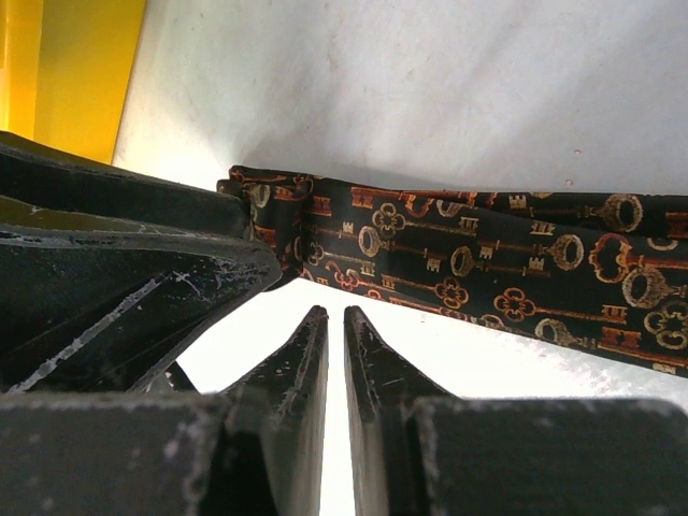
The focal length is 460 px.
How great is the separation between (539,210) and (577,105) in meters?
0.029

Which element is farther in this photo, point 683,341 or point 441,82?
point 441,82

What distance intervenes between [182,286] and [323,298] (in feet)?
0.243

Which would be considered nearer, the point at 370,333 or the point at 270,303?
the point at 370,333

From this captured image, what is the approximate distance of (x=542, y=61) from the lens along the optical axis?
0.405 feet

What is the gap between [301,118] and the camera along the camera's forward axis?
0.176 metres

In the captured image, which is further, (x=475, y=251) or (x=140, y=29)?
(x=140, y=29)

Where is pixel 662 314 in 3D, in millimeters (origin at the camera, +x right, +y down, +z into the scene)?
(77, 14, 112)

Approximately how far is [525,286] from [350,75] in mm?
90

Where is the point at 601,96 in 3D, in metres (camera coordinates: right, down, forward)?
(0.065, -0.041, 0.118)

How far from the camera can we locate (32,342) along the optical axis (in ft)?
0.366

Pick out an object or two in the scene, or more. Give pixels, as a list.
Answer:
- tie [521,258]

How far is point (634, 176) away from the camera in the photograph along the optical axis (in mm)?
118

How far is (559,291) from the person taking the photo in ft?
0.402

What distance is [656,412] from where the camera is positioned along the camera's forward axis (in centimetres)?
3.3

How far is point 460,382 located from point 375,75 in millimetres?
110

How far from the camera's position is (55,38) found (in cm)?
18.4

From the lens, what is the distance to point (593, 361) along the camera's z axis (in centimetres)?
13.6
